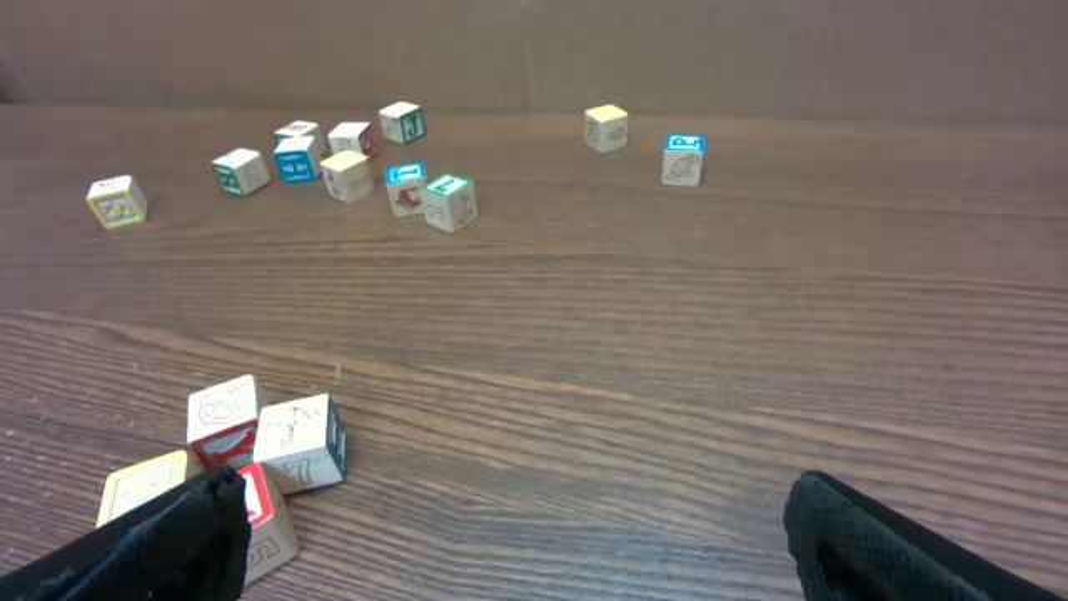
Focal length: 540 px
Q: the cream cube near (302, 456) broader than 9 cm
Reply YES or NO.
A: NO.
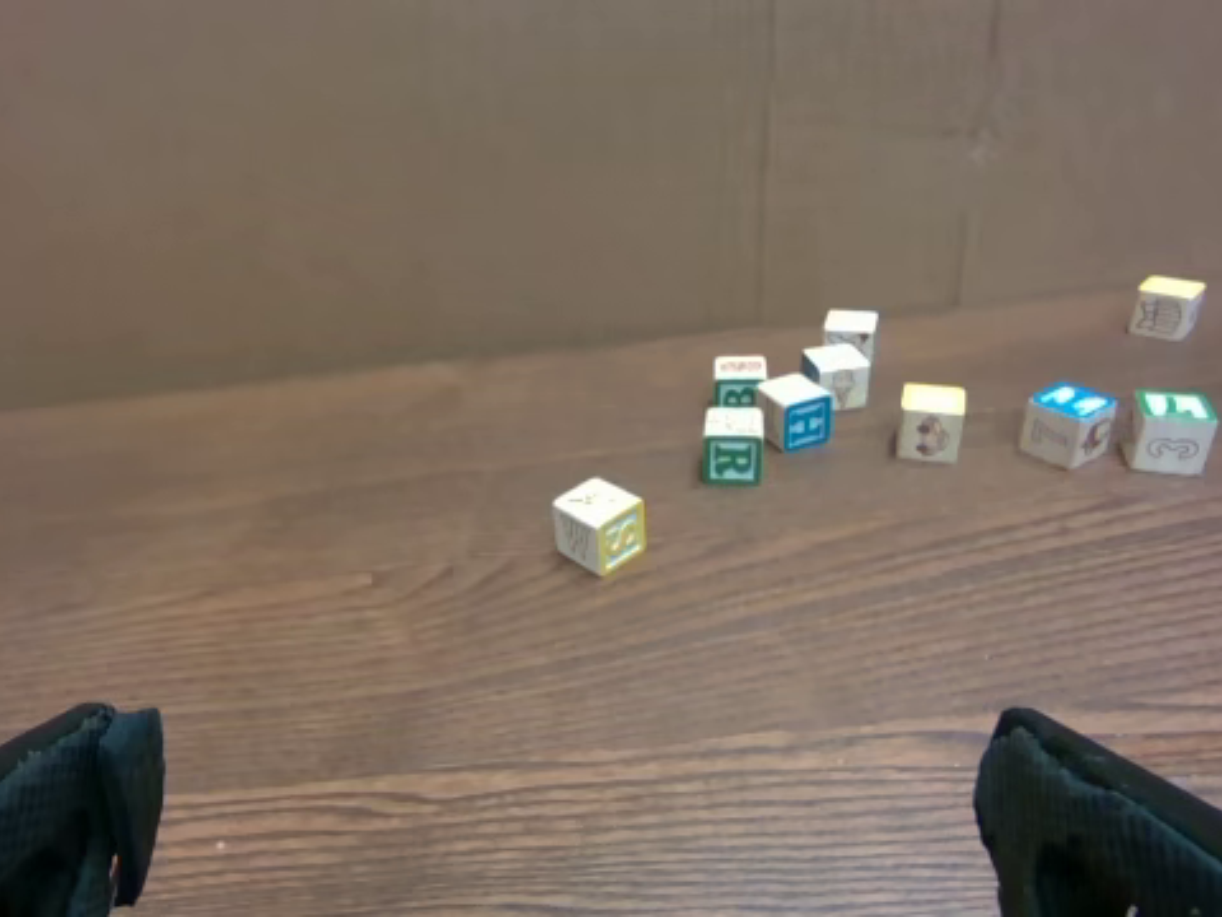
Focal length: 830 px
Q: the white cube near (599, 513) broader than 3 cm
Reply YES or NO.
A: YES.
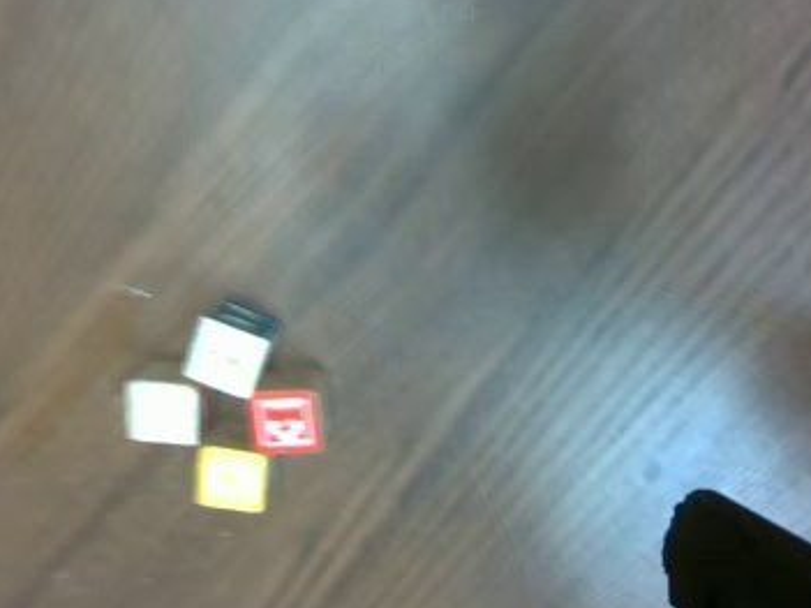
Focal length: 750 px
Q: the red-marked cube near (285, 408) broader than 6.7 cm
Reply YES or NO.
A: NO.
